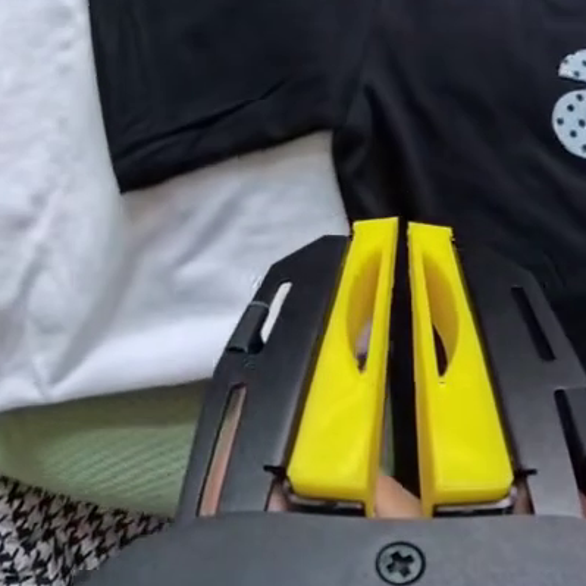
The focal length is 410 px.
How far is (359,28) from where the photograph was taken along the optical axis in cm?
18.3

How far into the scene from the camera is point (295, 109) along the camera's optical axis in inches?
7.33

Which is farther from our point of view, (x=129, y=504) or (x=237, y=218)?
(x=129, y=504)

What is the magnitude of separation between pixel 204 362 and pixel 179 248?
0.056 m

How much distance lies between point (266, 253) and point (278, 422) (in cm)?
12.9

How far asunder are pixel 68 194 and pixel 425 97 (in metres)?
0.200

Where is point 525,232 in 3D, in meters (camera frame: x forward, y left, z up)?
(0.185, -0.117, 0.030)

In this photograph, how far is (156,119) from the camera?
0.192 meters

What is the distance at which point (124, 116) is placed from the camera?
195mm

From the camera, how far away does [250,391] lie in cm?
8.2

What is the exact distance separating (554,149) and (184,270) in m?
0.204

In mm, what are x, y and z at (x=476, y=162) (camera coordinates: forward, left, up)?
(189, -92, 67)

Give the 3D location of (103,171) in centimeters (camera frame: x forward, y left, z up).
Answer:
(20.4, 10.2, 6.0)

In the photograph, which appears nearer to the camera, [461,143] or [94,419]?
[461,143]

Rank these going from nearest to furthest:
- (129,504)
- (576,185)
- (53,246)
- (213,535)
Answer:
(213,535)
(576,185)
(53,246)
(129,504)

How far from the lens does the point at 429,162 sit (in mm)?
192

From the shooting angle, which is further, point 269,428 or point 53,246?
point 53,246

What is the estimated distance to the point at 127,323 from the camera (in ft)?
0.704

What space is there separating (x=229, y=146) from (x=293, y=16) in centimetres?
7.4

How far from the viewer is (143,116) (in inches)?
7.58

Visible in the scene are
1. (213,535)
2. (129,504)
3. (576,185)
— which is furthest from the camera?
(129,504)

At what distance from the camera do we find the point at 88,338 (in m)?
0.219

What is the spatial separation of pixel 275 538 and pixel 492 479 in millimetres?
36
